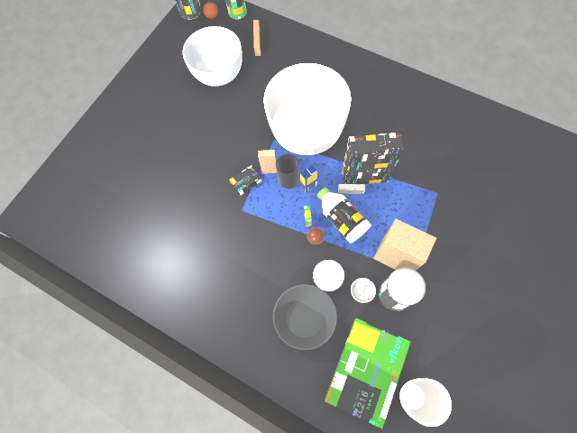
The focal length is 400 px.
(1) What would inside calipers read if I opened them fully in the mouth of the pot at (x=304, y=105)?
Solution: 0.199 m
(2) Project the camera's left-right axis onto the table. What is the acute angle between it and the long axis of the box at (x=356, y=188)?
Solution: 2°
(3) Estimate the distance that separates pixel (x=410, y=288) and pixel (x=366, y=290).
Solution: 0.128 m
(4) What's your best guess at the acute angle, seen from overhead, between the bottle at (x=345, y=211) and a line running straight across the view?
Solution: 51°
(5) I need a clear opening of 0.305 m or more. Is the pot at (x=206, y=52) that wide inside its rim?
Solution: nope
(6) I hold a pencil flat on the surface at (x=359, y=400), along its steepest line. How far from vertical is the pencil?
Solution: 90°
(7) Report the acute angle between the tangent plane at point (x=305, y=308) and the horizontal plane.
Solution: 0°
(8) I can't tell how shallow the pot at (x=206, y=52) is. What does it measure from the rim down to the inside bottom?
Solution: 0.066 m
